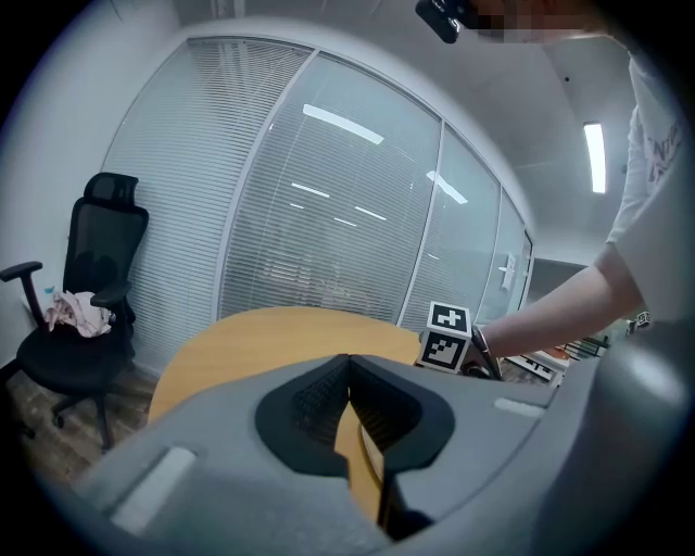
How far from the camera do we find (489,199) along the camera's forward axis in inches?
51.34

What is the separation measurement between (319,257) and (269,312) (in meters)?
0.378

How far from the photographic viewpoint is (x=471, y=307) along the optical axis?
1424mm

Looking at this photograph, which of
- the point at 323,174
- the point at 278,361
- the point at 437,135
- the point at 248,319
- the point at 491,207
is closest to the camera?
the point at 278,361

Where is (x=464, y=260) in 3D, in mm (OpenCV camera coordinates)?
(1008, -123, 1247)

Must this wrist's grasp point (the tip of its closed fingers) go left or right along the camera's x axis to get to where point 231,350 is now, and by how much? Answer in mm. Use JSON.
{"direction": "left", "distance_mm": 278}

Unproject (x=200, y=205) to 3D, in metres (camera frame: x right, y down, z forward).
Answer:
(-0.714, -0.333, 0.600)

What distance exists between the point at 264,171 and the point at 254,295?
63.5cm

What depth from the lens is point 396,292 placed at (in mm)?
1052

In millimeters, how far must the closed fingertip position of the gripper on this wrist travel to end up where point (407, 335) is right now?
765

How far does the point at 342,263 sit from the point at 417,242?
0.540m

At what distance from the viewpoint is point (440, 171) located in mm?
1020

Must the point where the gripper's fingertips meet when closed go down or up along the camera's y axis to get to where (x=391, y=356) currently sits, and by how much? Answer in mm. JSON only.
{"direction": "down", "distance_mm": 223}

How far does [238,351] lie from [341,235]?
0.709 m

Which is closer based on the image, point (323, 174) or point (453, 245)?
point (323, 174)

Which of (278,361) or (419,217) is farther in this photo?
(419,217)

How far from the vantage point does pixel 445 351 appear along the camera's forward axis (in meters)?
0.194

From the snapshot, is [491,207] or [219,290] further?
[491,207]

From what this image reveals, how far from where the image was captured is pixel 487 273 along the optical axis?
1439mm

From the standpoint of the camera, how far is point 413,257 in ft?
3.445

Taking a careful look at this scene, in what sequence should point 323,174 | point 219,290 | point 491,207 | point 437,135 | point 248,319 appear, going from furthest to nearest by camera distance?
point 491,207 → point 437,135 → point 323,174 → point 219,290 → point 248,319

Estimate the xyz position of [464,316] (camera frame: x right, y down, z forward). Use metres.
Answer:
(0.174, 0.063, 0.212)

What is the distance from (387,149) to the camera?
867mm

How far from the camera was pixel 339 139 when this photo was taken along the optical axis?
2.523 ft

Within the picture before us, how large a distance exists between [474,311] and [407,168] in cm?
151.7

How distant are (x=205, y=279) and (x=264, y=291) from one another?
31.0 centimetres

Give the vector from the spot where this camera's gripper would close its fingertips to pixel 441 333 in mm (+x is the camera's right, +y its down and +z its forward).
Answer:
(118, 27, 86)
